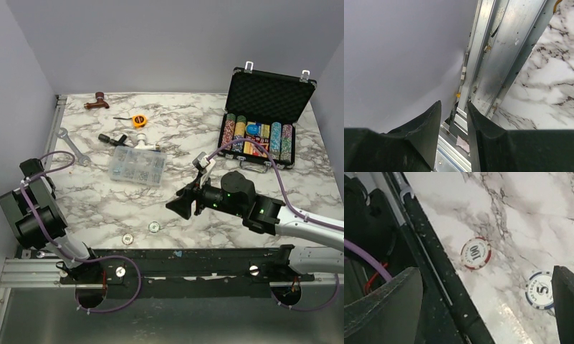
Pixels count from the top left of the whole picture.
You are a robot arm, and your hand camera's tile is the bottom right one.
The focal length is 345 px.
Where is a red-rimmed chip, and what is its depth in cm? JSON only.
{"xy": [476, 252], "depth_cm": 40.9}
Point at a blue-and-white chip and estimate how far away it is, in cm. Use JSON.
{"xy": [541, 291], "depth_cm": 35.6}
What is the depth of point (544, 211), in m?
0.39
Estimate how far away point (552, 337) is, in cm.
33.6
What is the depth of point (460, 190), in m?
0.46
